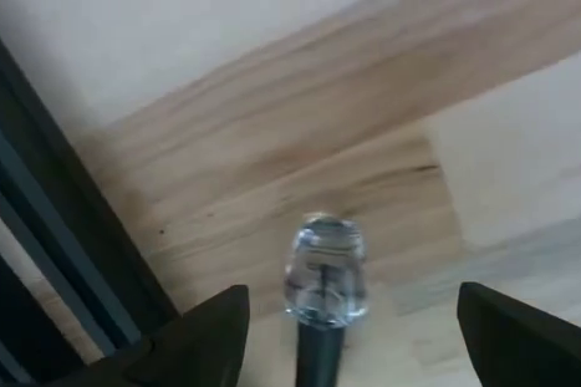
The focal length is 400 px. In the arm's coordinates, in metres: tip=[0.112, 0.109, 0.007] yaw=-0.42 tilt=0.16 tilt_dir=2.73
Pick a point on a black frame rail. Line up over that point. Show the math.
Black frame rail: pixel (36, 228)
Where the gripper would land: (366, 257)
Offset right in the picture ≈ -0.114 m
Offset up in the picture ≈ 0.008 m
Picture right, in the arm's axes = (cos(yaw), sin(yaw)) = (cos(-0.42), sin(-0.42)) = (0.913, -0.408)
Picture up, in the arm's axes = (-sin(yaw), cos(yaw)) = (0.408, 0.913)
Move = offset right · picture right + offset up · picture up = -0.114 · (0.913, -0.408) + 0.008 · (0.408, 0.913) = (-0.101, 0.054) m
Target = tip + move = (0.112, 0.109) + (-0.101, 0.054) = (0.011, 0.163) m
Length of the move = √((-0.101)² + 0.054²) = 0.115 m
Lined up before moving (within 0.02 m)? 0.115 ≥ 0.02, so no
